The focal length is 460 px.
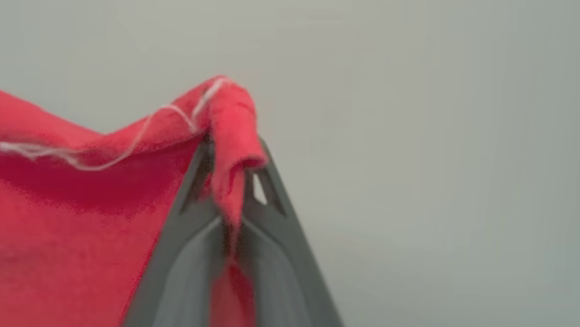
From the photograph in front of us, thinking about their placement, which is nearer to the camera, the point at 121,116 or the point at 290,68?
the point at 290,68

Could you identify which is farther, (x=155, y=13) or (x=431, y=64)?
(x=155, y=13)

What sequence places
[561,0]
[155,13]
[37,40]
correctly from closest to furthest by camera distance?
[561,0]
[155,13]
[37,40]

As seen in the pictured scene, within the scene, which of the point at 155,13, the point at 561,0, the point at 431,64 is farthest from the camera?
the point at 155,13

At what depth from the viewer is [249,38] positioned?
0.397 metres

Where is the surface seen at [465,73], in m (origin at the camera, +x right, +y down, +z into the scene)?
(0.129, -0.068, 0.358)

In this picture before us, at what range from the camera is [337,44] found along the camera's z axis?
37.6 centimetres

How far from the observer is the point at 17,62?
1.675ft

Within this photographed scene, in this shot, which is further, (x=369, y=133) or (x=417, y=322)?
(x=417, y=322)

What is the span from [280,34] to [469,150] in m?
0.177

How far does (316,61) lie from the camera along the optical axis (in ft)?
1.275

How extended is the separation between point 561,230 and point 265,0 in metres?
0.296

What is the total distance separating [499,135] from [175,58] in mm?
286

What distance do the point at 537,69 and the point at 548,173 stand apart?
0.082 m

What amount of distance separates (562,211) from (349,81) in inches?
7.38

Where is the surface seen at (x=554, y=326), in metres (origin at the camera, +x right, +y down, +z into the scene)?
(0.220, 0.136, 0.441)

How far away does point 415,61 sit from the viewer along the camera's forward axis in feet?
1.195

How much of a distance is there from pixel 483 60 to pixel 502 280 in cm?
19.6

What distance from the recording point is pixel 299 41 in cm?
38.4

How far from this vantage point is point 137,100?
47.3 cm

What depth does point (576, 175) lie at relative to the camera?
0.372 meters

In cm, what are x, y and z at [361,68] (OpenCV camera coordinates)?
(5.7, -7.8, 38.0)

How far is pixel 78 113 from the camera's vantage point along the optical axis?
1.684ft
